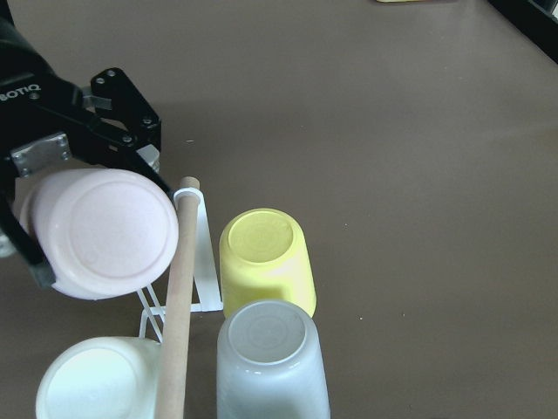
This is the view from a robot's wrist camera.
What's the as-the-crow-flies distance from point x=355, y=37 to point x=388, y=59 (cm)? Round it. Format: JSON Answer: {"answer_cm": 10}
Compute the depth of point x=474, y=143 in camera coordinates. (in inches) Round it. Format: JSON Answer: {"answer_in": 23}
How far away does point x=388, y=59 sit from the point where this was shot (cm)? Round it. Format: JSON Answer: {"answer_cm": 74}
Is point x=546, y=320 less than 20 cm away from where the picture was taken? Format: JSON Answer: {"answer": false}
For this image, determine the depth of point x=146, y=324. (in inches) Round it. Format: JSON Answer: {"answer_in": 16}
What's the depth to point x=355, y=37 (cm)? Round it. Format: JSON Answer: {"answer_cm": 79}
